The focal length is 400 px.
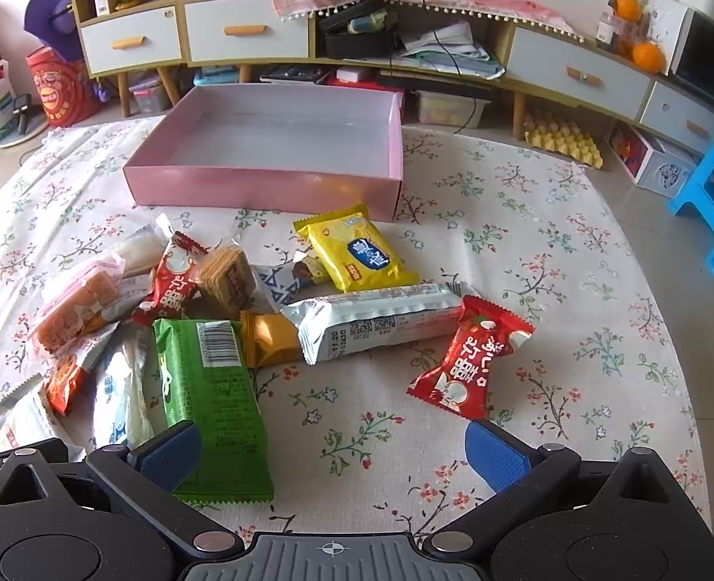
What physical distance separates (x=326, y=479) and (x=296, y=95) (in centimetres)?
42.4

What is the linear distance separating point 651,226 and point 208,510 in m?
1.311

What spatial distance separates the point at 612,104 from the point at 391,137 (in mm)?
1011

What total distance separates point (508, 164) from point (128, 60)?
1.213 m

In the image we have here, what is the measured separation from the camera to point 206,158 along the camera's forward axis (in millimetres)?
404

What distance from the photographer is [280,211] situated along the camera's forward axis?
0.355 meters

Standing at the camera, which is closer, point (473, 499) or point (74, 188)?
point (473, 499)

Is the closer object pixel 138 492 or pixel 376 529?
pixel 138 492

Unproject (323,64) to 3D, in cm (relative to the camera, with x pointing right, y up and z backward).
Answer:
(-9.0, 68.6, -108.9)

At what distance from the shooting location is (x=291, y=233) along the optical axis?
33.7cm

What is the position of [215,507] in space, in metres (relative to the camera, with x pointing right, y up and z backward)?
(-0.078, -0.119, -0.192)

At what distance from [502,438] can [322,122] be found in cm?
44.9

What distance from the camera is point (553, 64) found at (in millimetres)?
929

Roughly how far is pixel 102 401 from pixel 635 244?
3.884 ft

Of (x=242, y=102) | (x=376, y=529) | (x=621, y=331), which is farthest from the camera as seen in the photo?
(x=242, y=102)

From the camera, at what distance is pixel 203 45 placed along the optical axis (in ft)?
3.225

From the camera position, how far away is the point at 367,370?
0.259 meters

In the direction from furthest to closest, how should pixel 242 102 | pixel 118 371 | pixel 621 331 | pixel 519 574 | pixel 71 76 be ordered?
pixel 71 76
pixel 242 102
pixel 621 331
pixel 118 371
pixel 519 574

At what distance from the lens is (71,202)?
35.2 centimetres

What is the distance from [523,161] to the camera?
461mm

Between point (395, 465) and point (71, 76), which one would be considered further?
point (71, 76)

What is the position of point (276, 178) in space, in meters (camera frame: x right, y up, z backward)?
(-0.066, 0.094, -0.324)

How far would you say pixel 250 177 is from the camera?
12.73 inches
